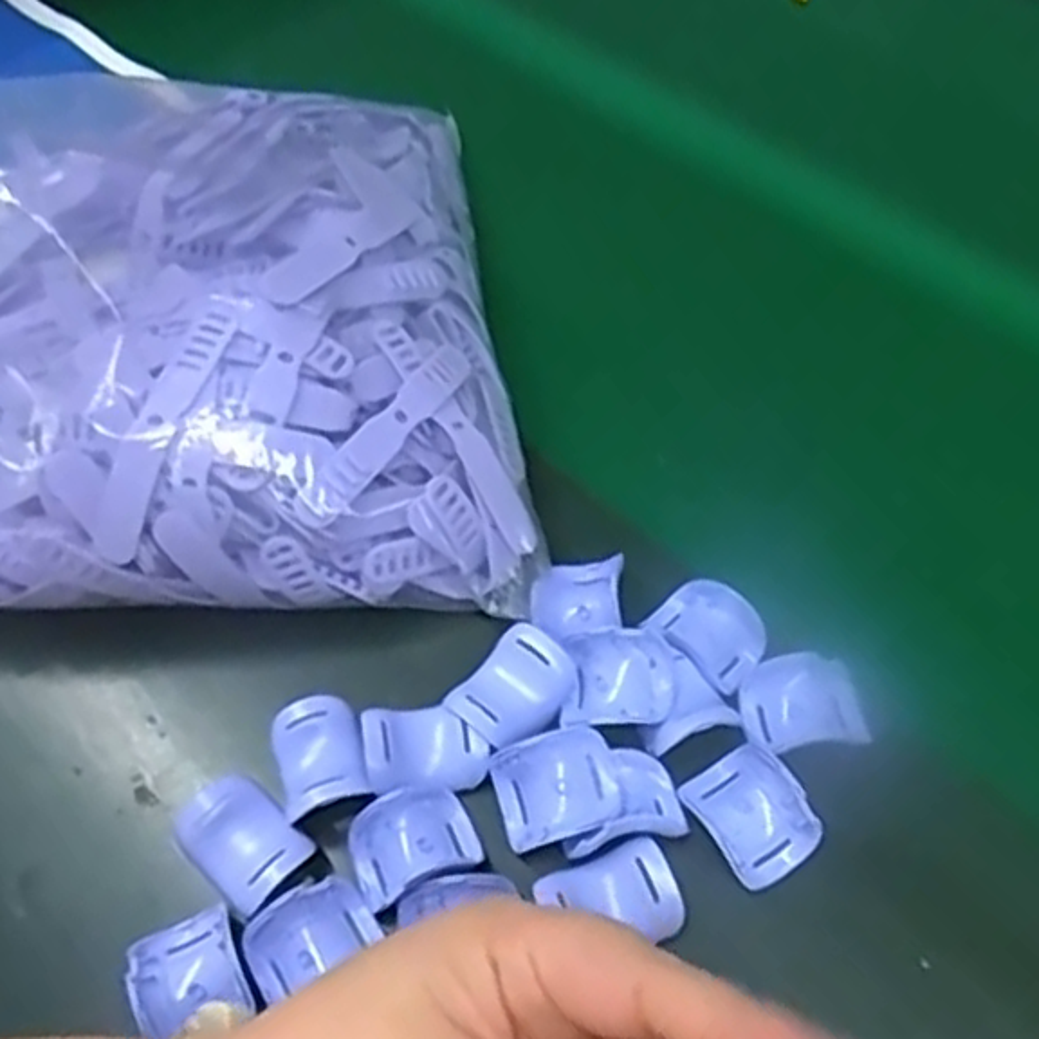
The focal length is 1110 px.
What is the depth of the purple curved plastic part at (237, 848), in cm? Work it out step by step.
Edges: (194, 795), (280, 885)
Physical span ≈ 3.8 cm
Span in the image = √((280 - 194)² + (885 - 795)²) = 124 px
Distance = focal length × physical span / span in the image = 1110 × 3.8 / 124 = 34.0 cm
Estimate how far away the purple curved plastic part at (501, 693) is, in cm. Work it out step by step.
Edges: (560, 645), (477, 733)
Physical span ≈ 3.9 cm
Span in the image = √((560 - 477)² + (733 - 645)²) = 121 px
Distance = focal length × physical span / span in the image = 1110 × 3.9 / 121 = 35.8 cm
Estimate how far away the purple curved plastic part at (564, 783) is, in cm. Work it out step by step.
Edges: (498, 806), (614, 766)
Physical span ≈ 3.7 cm
Span in the image = √((614 - 498)² + (806 - 766)²) = 123 px
Distance = focal length × physical span / span in the image = 1110 × 3.7 / 123 = 33.4 cm
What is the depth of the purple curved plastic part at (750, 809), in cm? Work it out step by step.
Edges: (713, 763), (792, 872)
Physical span ≈ 4.1 cm
Span in the image = √((792 - 713)² + (872 - 763)²) = 135 px
Distance = focal length × physical span / span in the image = 1110 × 4.1 / 135 = 33.7 cm
